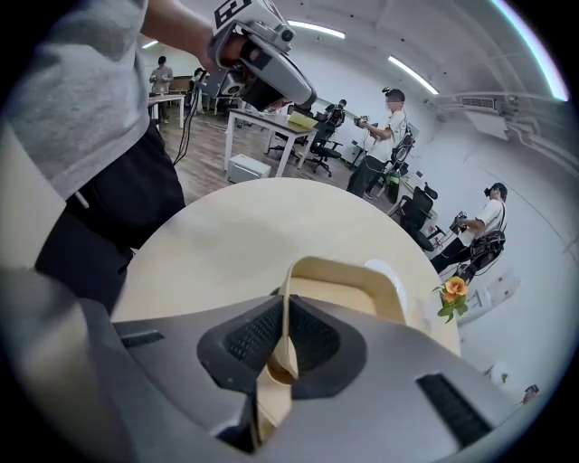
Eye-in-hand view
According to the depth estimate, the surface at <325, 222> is 35.9cm from the camera.
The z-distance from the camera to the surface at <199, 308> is 15.1cm.
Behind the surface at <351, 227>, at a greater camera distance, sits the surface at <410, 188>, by 167.5cm.
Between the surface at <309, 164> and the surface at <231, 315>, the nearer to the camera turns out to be the surface at <231, 315>.
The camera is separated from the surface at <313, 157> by 286.6cm.
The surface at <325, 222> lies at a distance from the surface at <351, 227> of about 9.5cm.
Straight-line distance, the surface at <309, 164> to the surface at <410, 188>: 211.4cm.
